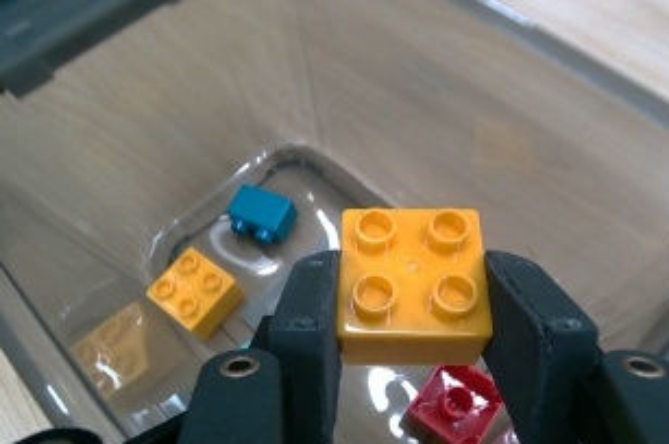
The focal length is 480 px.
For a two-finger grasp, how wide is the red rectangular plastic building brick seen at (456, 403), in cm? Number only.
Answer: 3.1
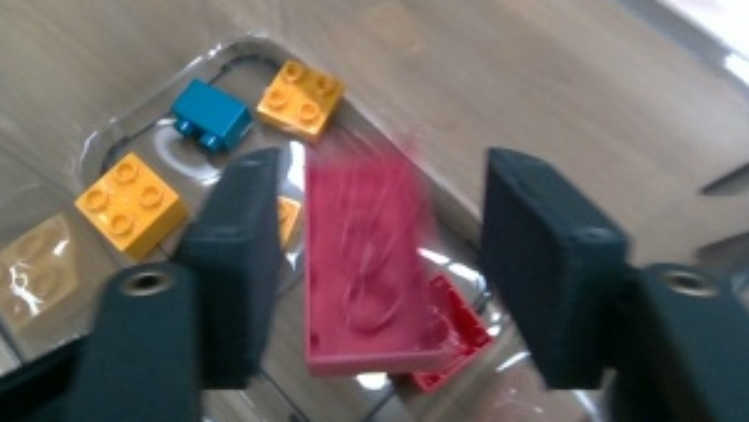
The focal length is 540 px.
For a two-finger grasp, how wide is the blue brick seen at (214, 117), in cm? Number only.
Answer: 2.3
